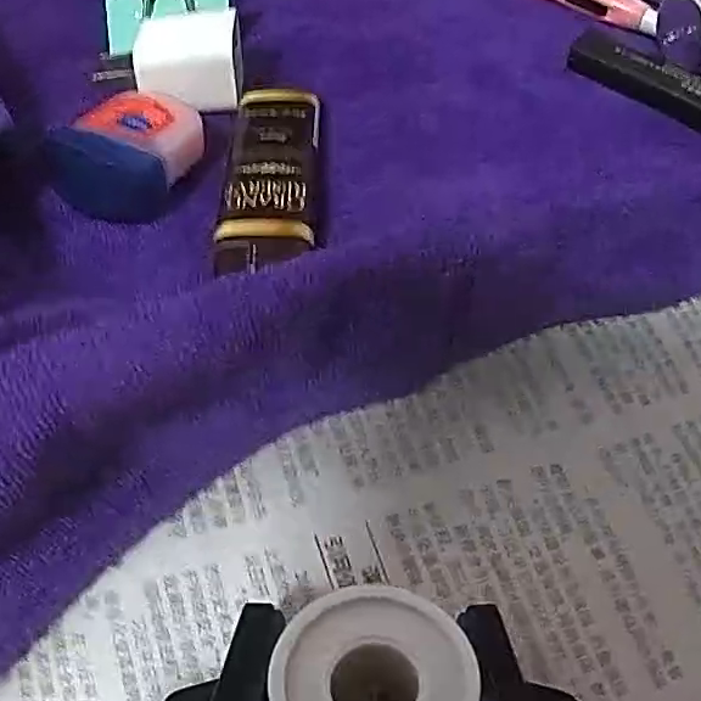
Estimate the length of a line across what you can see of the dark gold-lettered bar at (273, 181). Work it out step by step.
Actual span ≈ 2.3 cm
Opposite edges: (226, 179), (321, 185)
Span in pixels = √((321 - 226)² + (185 - 179)²) = 95 px
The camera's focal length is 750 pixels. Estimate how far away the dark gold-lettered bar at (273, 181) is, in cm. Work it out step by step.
Depth = focal length · actual span / span in pixels = 750 · 2.3 / 95 = 18.2 cm
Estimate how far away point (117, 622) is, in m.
0.129
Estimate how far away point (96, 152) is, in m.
0.160
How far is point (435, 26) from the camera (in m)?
0.232
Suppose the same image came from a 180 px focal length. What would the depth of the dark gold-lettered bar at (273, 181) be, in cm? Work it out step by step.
Depth = focal length · actual span / span in pixels = 180 · 2.3 / 95 = 4.4 cm
